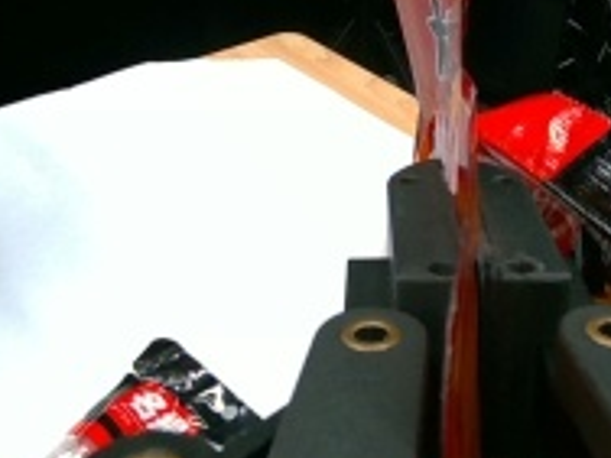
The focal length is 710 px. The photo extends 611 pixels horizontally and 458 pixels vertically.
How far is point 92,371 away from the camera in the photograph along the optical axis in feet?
1.34

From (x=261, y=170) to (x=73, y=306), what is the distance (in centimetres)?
17.4

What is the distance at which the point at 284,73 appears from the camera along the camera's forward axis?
2.212 ft

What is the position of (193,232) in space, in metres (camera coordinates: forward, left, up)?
(0.496, 0.075, -0.001)

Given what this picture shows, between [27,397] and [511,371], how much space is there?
1.196 feet

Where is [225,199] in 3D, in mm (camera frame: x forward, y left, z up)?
(523, 56, 22)

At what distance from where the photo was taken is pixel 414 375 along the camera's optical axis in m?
0.07

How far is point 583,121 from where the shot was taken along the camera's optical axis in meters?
0.22

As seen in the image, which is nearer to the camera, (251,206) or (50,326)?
(50,326)

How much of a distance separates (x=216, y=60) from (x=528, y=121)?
1.665ft

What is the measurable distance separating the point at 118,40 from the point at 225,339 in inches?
45.40

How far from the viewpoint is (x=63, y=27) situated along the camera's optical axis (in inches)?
53.37

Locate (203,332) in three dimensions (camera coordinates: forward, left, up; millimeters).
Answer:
(426, 58, -59)

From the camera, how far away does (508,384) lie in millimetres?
80

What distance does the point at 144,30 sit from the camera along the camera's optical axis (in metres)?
1.46

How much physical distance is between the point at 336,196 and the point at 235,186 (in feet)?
0.25

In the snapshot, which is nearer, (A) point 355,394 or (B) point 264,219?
(A) point 355,394

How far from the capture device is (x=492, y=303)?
0.254 feet

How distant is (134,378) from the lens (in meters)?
0.39

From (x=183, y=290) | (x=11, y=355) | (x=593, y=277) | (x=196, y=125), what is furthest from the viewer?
(x=196, y=125)

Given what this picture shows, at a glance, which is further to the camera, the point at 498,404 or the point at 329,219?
the point at 329,219

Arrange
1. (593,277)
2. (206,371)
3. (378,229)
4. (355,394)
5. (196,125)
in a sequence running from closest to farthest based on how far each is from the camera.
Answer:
(355,394)
(593,277)
(206,371)
(378,229)
(196,125)

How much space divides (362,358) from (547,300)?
23 mm
